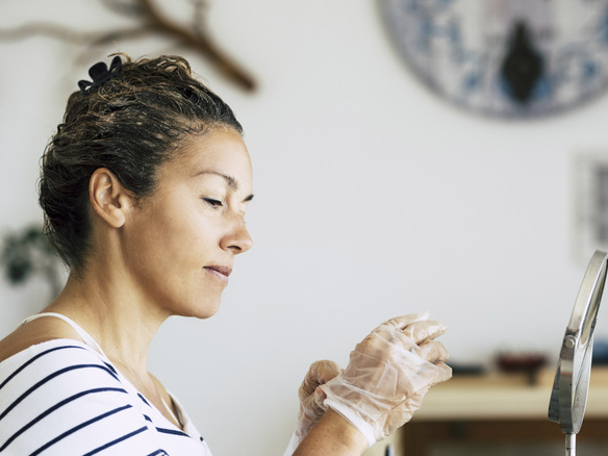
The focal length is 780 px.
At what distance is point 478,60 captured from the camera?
97.9 inches

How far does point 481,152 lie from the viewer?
249 cm

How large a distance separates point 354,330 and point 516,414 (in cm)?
57

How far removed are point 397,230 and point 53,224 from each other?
1560 millimetres

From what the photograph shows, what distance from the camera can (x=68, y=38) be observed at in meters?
2.59

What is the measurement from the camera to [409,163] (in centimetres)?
251

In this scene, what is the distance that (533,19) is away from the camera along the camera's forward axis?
2476mm

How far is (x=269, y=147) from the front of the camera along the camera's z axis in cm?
255

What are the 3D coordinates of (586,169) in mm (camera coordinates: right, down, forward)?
(897, -187, 2467)

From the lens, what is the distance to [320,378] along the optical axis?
118 cm

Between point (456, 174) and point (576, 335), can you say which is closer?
point (576, 335)

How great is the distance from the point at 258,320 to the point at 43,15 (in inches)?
48.7

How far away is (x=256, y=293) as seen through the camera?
99.3 inches

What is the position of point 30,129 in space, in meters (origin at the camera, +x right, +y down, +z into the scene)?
(-0.90, -0.32, 2.59)

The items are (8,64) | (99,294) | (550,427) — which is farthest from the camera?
(8,64)

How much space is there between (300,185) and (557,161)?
82cm

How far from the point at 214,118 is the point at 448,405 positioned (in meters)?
1.37

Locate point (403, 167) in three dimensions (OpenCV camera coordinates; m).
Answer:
(0.32, -0.20, 2.51)

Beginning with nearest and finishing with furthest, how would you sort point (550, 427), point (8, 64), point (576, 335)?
point (576, 335)
point (550, 427)
point (8, 64)

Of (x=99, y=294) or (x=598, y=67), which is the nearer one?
(x=99, y=294)

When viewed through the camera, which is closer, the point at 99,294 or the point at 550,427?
the point at 99,294

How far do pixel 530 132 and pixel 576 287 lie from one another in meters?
0.51

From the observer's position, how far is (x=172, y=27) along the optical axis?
8.37 ft
